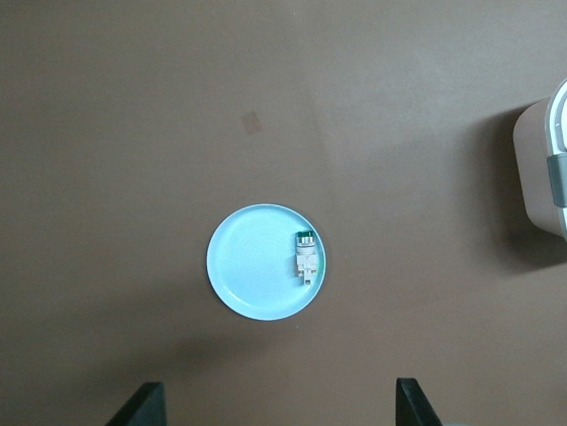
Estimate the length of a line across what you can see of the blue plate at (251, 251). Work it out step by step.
Actual size ≈ 18.3 cm
Edge pixels: (266, 204), (266, 320)
Size in pixels = 320 - 204 = 116 px
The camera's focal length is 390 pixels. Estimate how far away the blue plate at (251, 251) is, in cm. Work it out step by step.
Distance from the camera = focal length * actual size / size in pixels = 390 * 18.3 / 116 = 61.5 cm
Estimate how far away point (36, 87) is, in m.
0.581
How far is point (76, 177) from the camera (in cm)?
60.2
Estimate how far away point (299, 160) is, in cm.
60.1
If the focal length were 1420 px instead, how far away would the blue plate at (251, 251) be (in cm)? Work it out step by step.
Distance from the camera = focal length * actual size / size in pixels = 1420 * 18.3 / 116 = 224.0 cm
